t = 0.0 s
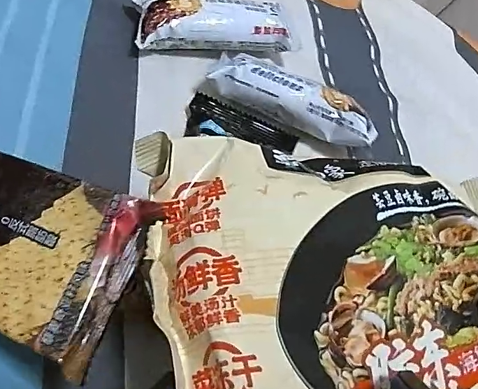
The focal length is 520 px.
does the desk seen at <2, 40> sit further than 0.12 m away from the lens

yes

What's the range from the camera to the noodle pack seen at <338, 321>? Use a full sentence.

The image puts the noodle pack seen at <338, 321> at a depth of 0.160 m.

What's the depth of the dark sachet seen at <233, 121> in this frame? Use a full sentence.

Looking through the camera, the dark sachet seen at <233, 121> is about 0.259 m away.

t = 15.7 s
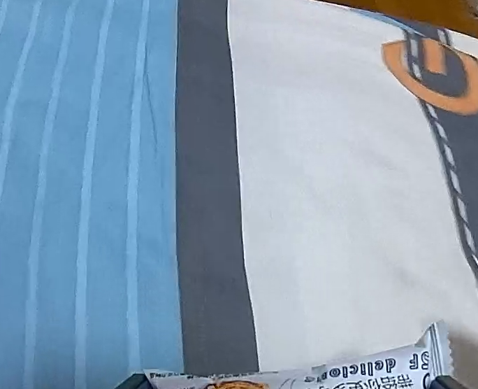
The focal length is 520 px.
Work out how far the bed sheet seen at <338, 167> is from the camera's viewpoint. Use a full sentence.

The range from the camera to the bed sheet seen at <338, 167> is 0.267 m.

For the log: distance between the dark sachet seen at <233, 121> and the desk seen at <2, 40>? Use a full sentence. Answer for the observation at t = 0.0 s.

The desk seen at <2, 40> lies at a distance from the dark sachet seen at <233, 121> of about 0.122 m.

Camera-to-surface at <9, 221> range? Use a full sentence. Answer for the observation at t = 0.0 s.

The camera is separated from the surface at <9, 221> by 0.158 m.

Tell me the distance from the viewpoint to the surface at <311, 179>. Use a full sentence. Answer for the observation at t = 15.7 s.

Along the camera's viewing axis, the surface at <311, 179> is 0.261 m out.

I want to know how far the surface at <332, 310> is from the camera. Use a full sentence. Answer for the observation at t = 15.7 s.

The range from the camera to the surface at <332, 310> is 0.229 m.

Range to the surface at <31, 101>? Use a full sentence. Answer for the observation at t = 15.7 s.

The distance between the lens and the surface at <31, 101> is 0.256 m.

